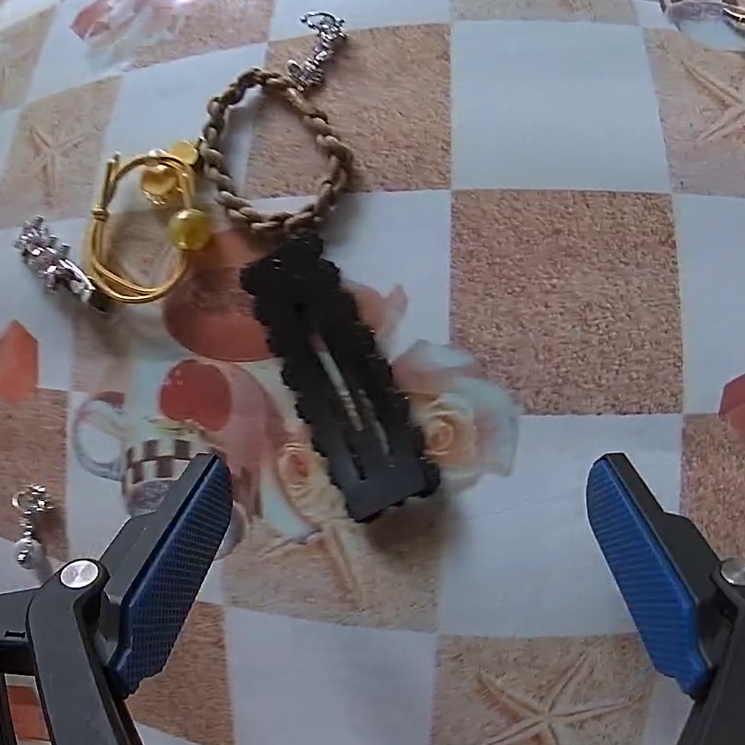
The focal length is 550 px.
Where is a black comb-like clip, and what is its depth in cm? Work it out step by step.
Pixel: (335, 372)
Opposite edges: (295, 398), (382, 354)
Span in the image = sqrt((382 - 295)^2 + (398 - 354)^2) = 97 px
Actual span ≈ 2.8 cm
Distance = focal length * actual span / span in the image = 550 * 2.8 / 97 = 15.9 cm
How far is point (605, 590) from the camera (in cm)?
13.1
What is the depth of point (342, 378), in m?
0.15
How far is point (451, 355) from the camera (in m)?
0.15
